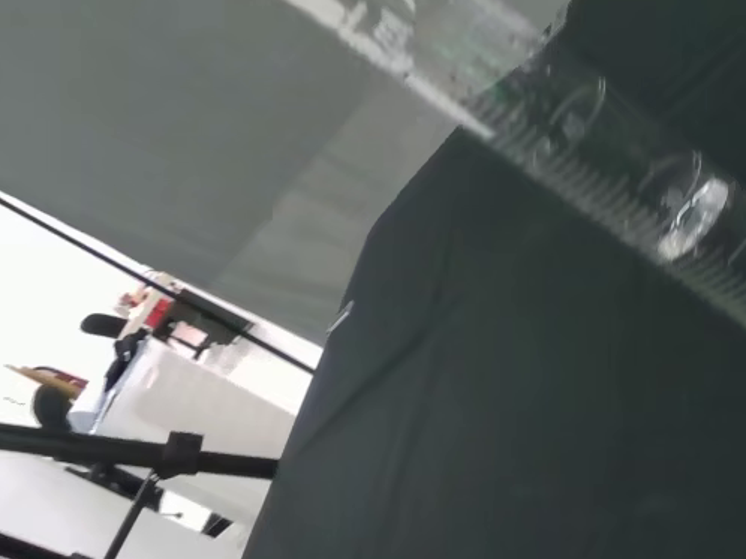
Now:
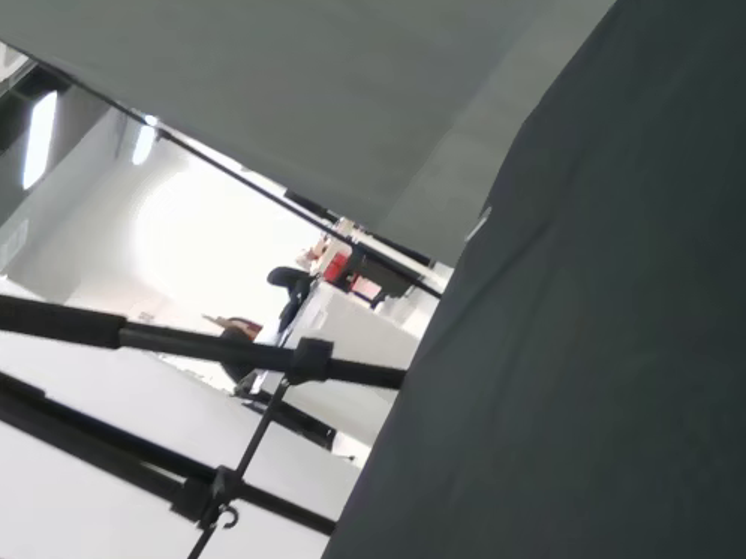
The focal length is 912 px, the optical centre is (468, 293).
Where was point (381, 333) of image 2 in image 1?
[216, 388]
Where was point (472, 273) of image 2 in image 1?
[339, 372]
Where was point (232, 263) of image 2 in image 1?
[40, 309]
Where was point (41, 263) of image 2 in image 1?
out of view
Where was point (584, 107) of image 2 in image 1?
[444, 223]
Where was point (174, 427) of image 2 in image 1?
out of view
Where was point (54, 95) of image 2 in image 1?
out of view
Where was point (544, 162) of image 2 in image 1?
[407, 269]
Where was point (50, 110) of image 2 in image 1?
out of view
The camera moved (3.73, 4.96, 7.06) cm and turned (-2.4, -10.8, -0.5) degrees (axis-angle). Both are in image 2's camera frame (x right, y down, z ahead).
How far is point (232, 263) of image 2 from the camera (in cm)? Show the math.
In image 1: (40, 309)
Lens distortion: small
Corrected for the turn = (40, 309) rotated by (2.4, 10.8, 0.5) degrees = (235, 268)
Parallax in y = 268 - 263 = 5 px, too small to triangulate
Depth ≈ 863.4 cm
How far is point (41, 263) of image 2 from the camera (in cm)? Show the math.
In image 1: out of view, so can't triangulate
Depth ≈ 822.7 cm
